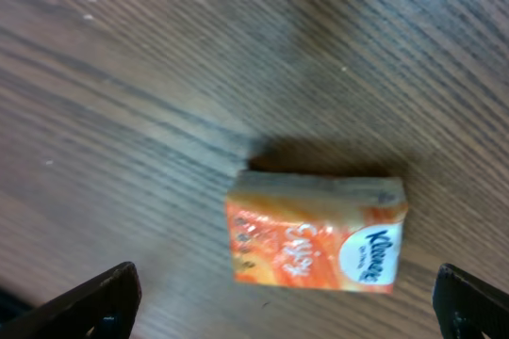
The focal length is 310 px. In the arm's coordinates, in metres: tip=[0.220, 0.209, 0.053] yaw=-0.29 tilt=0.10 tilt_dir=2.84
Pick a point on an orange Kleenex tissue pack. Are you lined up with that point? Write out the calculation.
Orange Kleenex tissue pack: pixel (317, 234)
Spot straight below the gripper: (292, 226)
Gap right in the picture ≈ 0.010 m
Gap up in the picture ≈ -0.003 m
Picture right, in the arm's axes = (cos(yaw), sin(yaw)) = (cos(-0.29), sin(-0.29)) = (0.958, -0.286)
Picture up, in the arm's axes = (-sin(yaw), cos(yaw)) = (0.286, 0.958)
Move = gap right × picture right + gap up × picture up = 0.010 × (0.958, -0.286) + (-0.003) × (0.286, 0.958) = (0.009, -0.006) m
New position = tip + move = (0.220, 0.209) + (0.009, -0.006) = (0.229, 0.203) m
Distance to move = √(0.009² + (-0.006)²) = 0.011 m
Lined up (within 0.02 m)? 0.011 < 0.02, so yes
